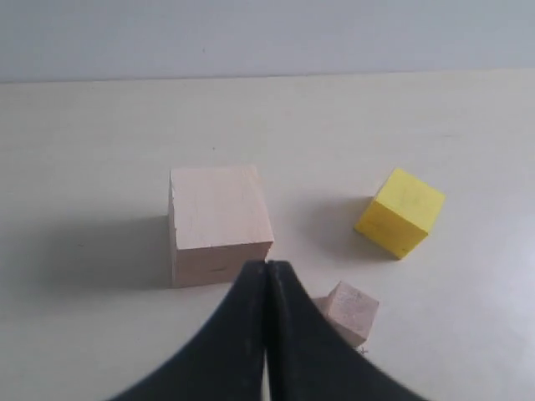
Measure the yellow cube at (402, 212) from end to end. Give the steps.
Actual size ≈ 8.0 cm
Edge pixels: (381, 245), (422, 182)
Size in the image = √((422 - 381)² + (245 - 182)²) = 75 px
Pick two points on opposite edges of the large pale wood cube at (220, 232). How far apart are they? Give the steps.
Actual size ≈ 10.6 cm
Edge pixels: (217, 168), (223, 282)
Size in the image = √((223 - 217)² + (282 - 168)²) = 114 px
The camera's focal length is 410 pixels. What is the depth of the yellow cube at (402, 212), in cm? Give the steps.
Distance from the camera = focal length × actual size / size in the image = 410 × 8.0 / 75 = 43.7 cm
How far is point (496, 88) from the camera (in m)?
0.70
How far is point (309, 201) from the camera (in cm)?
47.1
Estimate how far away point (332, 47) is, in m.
0.59
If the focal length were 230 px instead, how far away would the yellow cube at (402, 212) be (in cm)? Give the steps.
Distance from the camera = focal length × actual size / size in the image = 230 × 8.0 / 75 = 24.5 cm
